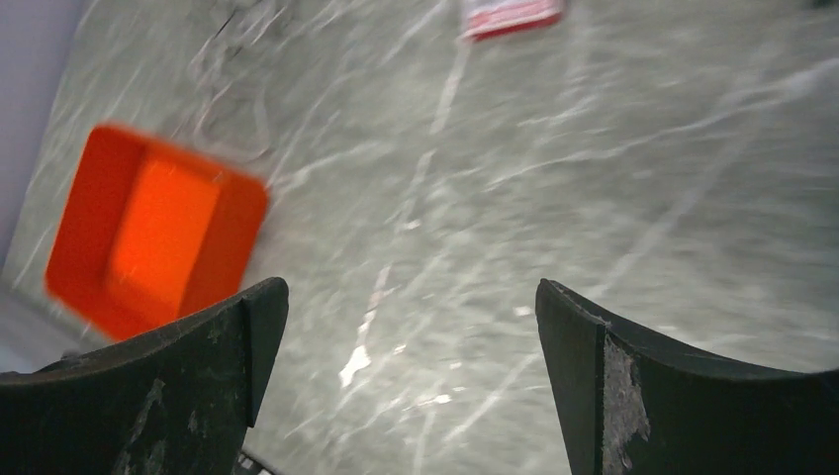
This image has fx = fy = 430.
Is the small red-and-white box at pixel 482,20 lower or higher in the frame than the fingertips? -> higher
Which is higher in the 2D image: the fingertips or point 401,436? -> the fingertips
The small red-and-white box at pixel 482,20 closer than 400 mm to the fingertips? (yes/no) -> yes
